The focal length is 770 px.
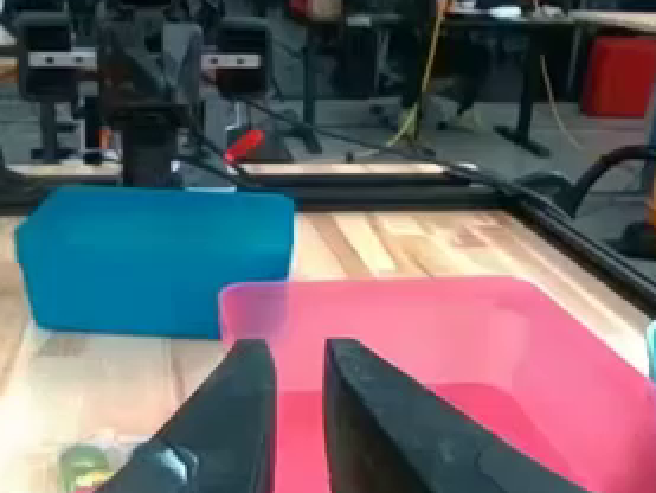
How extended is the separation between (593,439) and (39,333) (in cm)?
34.3

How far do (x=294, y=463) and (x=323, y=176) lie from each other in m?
0.48

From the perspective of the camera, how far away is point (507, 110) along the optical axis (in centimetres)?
467.2

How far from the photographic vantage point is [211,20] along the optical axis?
577 mm

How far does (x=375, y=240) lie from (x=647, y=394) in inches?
14.65

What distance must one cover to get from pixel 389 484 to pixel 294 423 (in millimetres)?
354

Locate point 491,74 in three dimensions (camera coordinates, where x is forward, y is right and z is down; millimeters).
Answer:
(4627, 936, -1001)

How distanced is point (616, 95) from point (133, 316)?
4.71 meters

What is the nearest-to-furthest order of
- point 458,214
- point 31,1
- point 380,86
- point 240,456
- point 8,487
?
point 240,456 → point 8,487 → point 31,1 → point 458,214 → point 380,86

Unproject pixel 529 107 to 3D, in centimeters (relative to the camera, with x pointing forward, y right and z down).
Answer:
(438.1, 108.9, -76.2)

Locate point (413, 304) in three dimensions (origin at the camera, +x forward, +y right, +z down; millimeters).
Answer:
(460, 48, 34)

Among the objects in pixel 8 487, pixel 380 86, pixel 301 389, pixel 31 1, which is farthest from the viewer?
pixel 380 86

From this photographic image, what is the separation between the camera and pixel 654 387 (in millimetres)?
360

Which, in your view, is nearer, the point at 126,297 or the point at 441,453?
the point at 441,453

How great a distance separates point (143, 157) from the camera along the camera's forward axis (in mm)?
723

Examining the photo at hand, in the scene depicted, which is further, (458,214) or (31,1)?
(458,214)

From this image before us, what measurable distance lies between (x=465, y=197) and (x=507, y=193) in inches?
1.69

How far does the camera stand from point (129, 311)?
49.9 cm

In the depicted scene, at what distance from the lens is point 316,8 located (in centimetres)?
446.5

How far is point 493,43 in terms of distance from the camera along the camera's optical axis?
4.54 meters

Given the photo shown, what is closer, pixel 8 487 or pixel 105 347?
pixel 8 487

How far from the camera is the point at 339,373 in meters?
0.10

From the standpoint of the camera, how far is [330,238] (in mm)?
711
